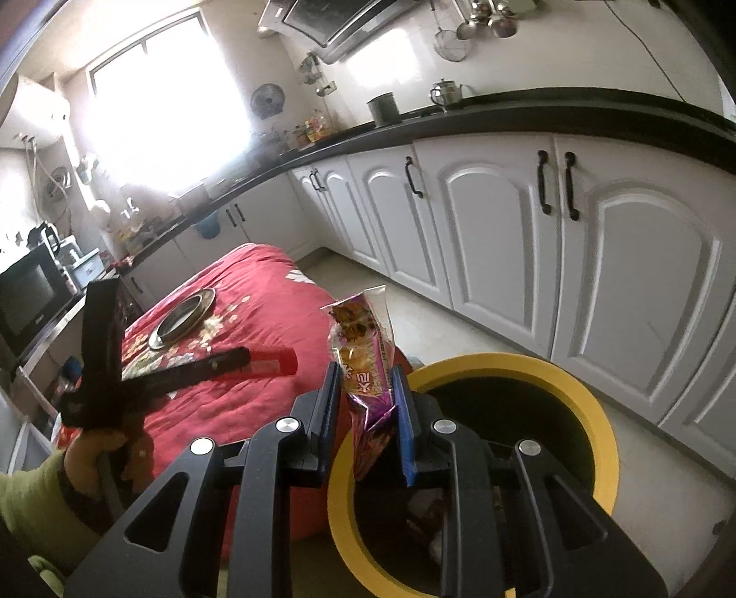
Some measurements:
Question: Give me the depth of the spot at pixel (408, 257).
Answer: 103.9 centimetres

Question: quick q: the spot at pixel (322, 197) under 300 centimetres from the cam? (yes/no)
Answer: Yes

Question: camera to the spot at pixel (593, 289) distance pls
Answer: 42.9 centimetres

Question: Q: distance between the spot at pixel (408, 257) and the spot at pixel (566, 319)?
Answer: 62.6 centimetres

Question: Work out how far the spot at pixel (566, 319) is from the camera's viewpoint.
Answer: 53.4 centimetres

Question: What's the distance to the spot at pixel (439, 322) from the camera position?
Answer: 105.5 centimetres

Question: How far does the camera sit from the spot at pixel (353, 272)?
Answer: 159.0 centimetres

Question: Can you measure the spot at pixel (586, 313) to the spot at pixel (593, 289)?
Answer: 6.8 centimetres

